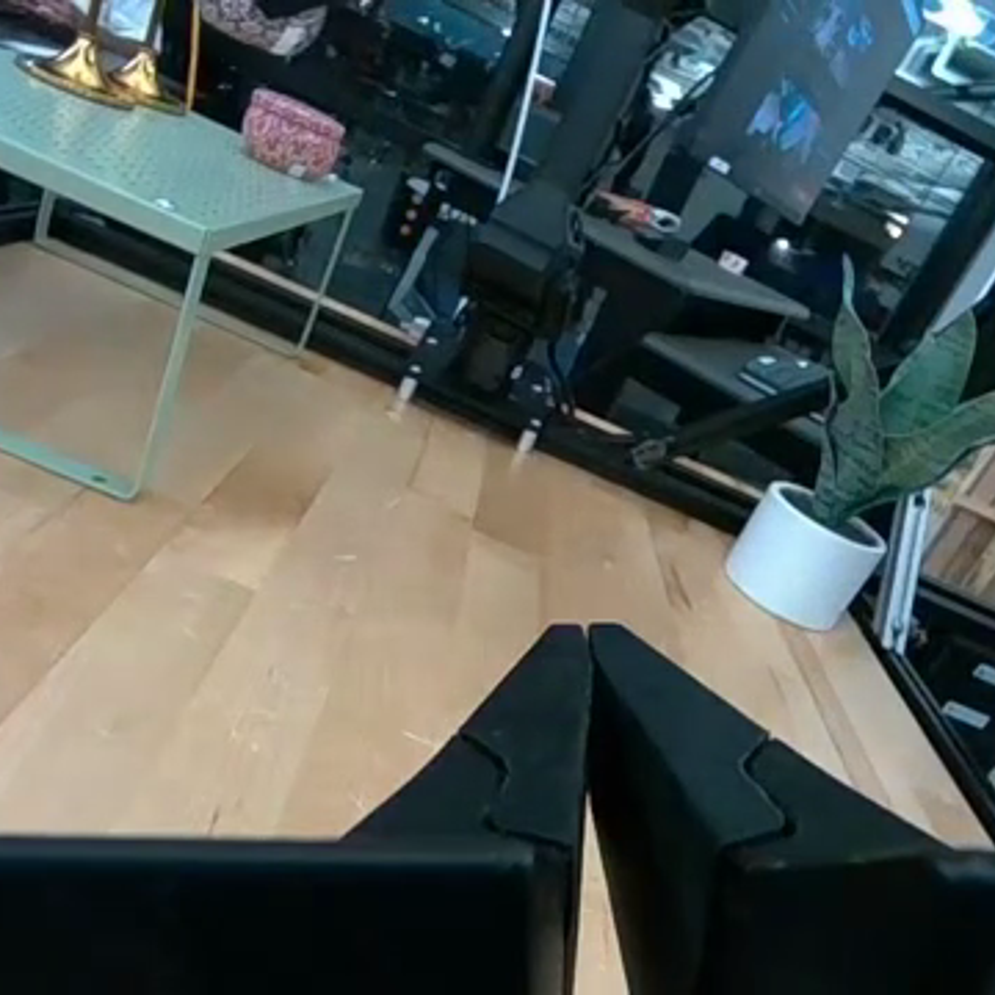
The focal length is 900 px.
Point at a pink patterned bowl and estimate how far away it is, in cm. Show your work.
Location: (288, 134)
Opposite edges: (244, 118), (339, 154)
Size in pixels = sqrt((339 - 244)^2 + (154 - 118)^2) = 102 px
Real size ≈ 6.3 cm
Depth = focal length * real size / size in pixels = 900 * 6.3 / 102 = 55.6 cm
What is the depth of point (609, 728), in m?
0.086
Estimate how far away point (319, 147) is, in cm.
57.4
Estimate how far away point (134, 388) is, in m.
0.534
